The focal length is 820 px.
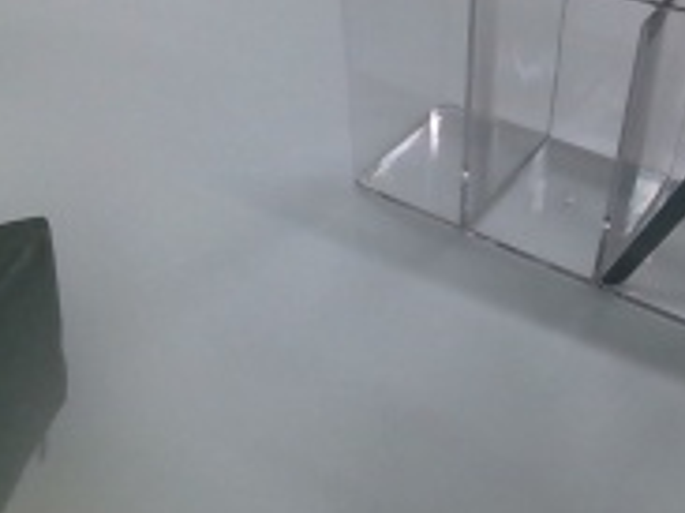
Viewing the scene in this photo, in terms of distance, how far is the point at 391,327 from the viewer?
218 millimetres

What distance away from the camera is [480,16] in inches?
7.52

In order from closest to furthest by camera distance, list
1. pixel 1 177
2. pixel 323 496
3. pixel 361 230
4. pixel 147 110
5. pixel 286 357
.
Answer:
pixel 323 496 → pixel 286 357 → pixel 361 230 → pixel 1 177 → pixel 147 110

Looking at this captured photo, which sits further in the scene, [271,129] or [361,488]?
[271,129]

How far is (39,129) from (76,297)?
0.093 metres

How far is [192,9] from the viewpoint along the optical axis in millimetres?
360

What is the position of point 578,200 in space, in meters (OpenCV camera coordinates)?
(0.061, -0.015, 0.208)

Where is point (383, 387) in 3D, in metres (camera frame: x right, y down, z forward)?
(0.010, 0.032, 0.204)

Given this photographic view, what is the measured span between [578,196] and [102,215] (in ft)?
0.477

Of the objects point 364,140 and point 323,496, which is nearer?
point 323,496

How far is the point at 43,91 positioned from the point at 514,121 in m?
0.197

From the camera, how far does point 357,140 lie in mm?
249

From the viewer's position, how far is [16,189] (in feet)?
0.887

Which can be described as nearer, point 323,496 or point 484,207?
point 323,496

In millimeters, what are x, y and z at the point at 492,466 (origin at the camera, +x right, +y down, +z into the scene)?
(34, 47, 186)

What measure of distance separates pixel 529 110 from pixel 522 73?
0.40 inches

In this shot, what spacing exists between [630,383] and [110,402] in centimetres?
12.8

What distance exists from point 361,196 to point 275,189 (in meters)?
0.028

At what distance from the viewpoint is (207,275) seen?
0.774 ft

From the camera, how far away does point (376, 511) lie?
0.180 meters

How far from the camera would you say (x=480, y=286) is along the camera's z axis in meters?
0.227

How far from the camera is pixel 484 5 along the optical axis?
0.188 m

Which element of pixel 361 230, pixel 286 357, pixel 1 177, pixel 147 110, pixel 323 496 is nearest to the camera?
pixel 323 496
